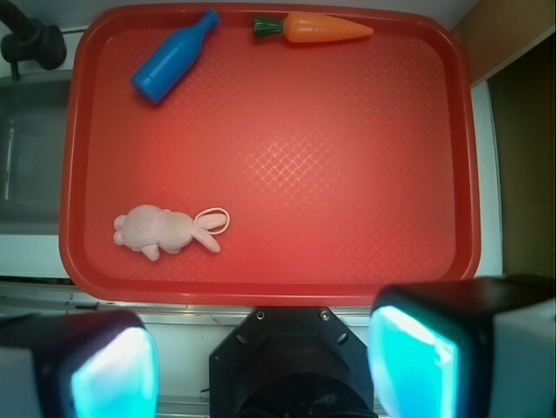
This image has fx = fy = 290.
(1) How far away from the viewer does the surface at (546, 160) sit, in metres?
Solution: 0.25 m.
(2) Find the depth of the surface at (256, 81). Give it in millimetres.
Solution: 309 mm.
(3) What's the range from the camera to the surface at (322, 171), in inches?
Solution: 12 in.
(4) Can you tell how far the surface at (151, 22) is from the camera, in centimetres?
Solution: 31 cm.
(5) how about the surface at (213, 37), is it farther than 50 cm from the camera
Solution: No.
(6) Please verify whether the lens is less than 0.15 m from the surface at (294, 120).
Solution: No.
